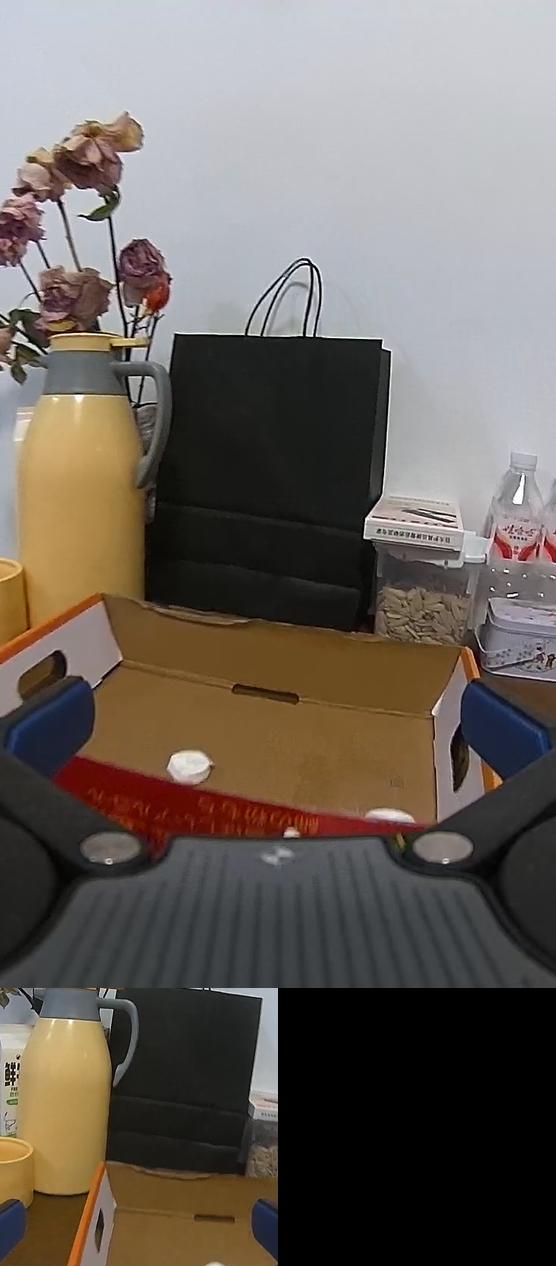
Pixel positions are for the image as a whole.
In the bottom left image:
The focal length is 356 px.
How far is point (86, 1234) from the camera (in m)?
0.304
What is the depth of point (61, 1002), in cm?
46.2
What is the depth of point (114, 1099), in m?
0.619
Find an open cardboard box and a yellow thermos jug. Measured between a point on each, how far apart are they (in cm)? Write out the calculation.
Open cardboard box: at (180, 1234), depth ≈ 43.3 cm
Yellow thermos jug: at (66, 1092), depth ≈ 46.9 cm
Difference in the image plane ≈ 23.7 cm
Depth difference = 46.9 − 43.3 = 3.6 cm
Straight-line distance = √(difference in the image plane² + depth difference²) = √(23.7² + 3.6²) = 24.0 cm
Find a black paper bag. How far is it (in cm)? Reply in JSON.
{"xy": [185, 1082], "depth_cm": 60.0}
